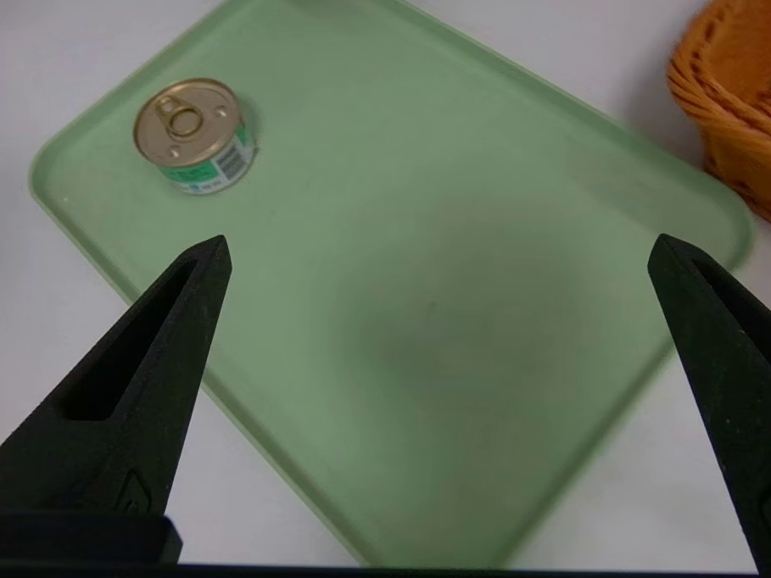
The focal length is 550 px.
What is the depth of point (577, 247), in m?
0.304
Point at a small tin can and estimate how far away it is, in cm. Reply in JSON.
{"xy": [192, 136], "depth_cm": 33.0}
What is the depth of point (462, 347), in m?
0.289
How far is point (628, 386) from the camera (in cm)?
27.1
